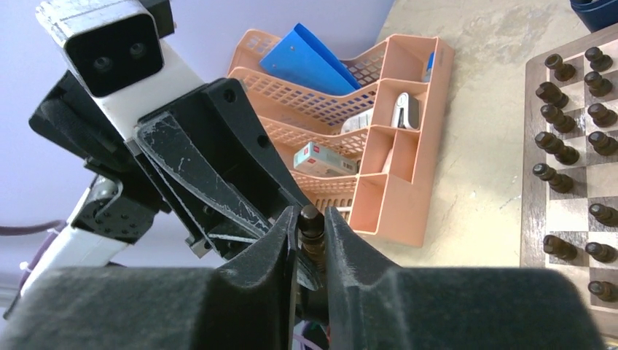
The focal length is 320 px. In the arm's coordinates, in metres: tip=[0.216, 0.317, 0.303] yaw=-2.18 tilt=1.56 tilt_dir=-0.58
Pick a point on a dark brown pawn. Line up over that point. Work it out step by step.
Dark brown pawn: at (562, 123)
Where the gripper would land: (582, 306)
Offset right in the picture ≈ 0.069 m (as if seen from straight overhead; perspective puts the point's pixel left of the landing spot)
Offset up in the picture ≈ 0.149 m
Picture right, in the arm's axes = (cos(yaw), sin(yaw)) = (cos(-2.18), sin(-2.18)) = (-0.572, -0.820)
Picture up, in the arm's axes = (-sin(yaw), cos(yaw)) = (0.820, -0.572)
Move = offset right × picture right + offset up × picture up = 0.069 × (-0.572, -0.820) + 0.149 × (0.820, -0.572) = (0.083, -0.142) m
Target = tip + move = (0.216, 0.317) + (0.083, -0.142) = (0.299, 0.175) m
Distance to move = √(0.083² + (-0.142)²) = 0.164 m
Lined up before moving (within 0.02 m)? 0.164 ≥ 0.02, so no
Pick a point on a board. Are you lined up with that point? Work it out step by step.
Board: at (554, 211)
Where the gripper would land: (582, 306)
Offset right in the picture ≈ 0.023 m (as if seen from straight overhead; perspective puts the point's pixel left of the landing spot)
Offset up in the picture ≈ 0.078 m
Picture right, in the arm's axes = (cos(yaw), sin(yaw)) = (cos(-2.18), sin(-2.18)) = (-0.572, -0.820)
Picture up, in the arm's axes = (-sin(yaw), cos(yaw)) = (0.820, -0.572)
Move = offset right × picture right + offset up × picture up = 0.023 × (-0.572, -0.820) + 0.078 × (0.820, -0.572) = (0.051, -0.063) m
Target = tip + move = (0.216, 0.317) + (0.051, -0.063) = (0.267, 0.254) m
Distance to move = √(0.051² + (-0.063)²) = 0.081 m
Lined up (within 0.02 m)? 0.081 ≥ 0.02, so no
